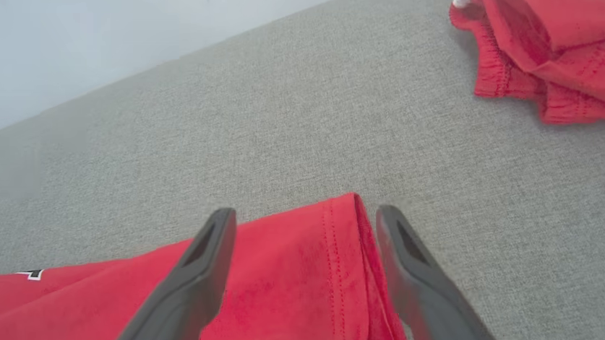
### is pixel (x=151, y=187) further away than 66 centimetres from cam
No.

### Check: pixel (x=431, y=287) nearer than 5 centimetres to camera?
No.

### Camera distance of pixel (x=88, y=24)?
56.9 centimetres.

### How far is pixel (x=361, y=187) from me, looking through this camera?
21.9 centimetres.

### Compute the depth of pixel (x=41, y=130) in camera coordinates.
42.2 centimetres.

